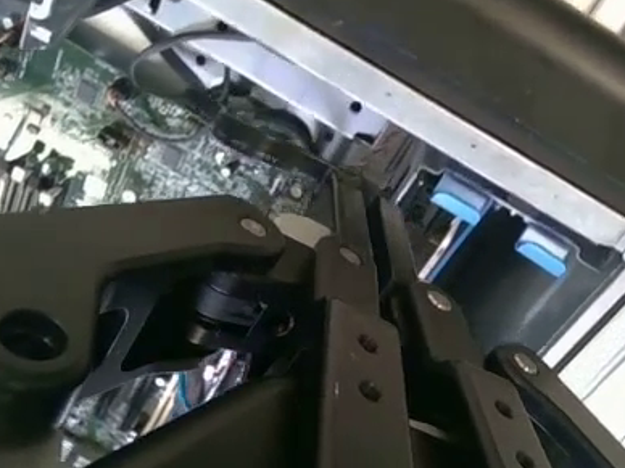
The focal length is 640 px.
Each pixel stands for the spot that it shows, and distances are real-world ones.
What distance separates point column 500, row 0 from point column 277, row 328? ~107 mm
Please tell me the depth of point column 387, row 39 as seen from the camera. Approximately 171 mm.
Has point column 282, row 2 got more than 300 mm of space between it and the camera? Nope
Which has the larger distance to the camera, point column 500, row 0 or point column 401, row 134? It would be point column 401, row 134.
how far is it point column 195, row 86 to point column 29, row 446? Around 304 mm.
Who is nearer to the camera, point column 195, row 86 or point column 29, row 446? Point column 29, row 446 is closer.
